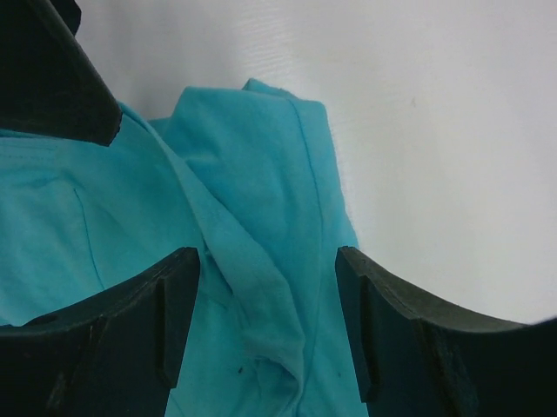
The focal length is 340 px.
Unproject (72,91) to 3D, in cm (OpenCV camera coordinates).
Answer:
(-5.3, -3.0, 8.6)

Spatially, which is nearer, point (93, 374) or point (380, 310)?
point (93, 374)

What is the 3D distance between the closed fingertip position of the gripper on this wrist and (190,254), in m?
0.033

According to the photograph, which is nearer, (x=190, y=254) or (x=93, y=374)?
(x=93, y=374)

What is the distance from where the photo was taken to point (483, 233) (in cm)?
19.6

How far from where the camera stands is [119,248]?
0.177 m

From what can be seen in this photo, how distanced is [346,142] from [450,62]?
8.4 cm

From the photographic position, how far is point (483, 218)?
7.77 inches

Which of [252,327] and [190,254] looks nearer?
[190,254]

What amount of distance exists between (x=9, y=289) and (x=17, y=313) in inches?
0.52

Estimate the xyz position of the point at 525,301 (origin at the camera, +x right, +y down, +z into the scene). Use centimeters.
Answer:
(13.9, 5.2, 19.2)

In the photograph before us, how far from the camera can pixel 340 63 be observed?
0.681 feet

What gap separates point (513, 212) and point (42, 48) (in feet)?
0.752

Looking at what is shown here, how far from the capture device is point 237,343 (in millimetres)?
177

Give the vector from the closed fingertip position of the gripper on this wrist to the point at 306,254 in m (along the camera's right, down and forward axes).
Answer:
(0.019, 0.002, 0.018)

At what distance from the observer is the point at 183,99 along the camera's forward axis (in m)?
0.175

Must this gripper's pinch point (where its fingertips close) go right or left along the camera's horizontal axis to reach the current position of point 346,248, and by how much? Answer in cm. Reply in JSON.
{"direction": "right", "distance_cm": 3.2}

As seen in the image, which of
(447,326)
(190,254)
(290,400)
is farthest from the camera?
(290,400)

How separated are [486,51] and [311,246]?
0.555 ft

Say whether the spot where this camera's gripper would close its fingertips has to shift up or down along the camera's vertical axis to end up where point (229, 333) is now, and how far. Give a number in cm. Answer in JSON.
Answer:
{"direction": "down", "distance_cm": 4.5}

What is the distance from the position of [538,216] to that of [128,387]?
0.225 metres

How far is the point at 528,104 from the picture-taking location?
20.7cm

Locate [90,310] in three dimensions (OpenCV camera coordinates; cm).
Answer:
(-4.5, 2.4, 8.0)

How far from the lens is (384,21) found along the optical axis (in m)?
0.212

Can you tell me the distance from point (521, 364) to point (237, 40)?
0.705 feet

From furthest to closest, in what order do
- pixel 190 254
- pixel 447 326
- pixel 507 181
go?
pixel 507 181 > pixel 190 254 > pixel 447 326

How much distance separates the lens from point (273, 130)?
0.171 metres
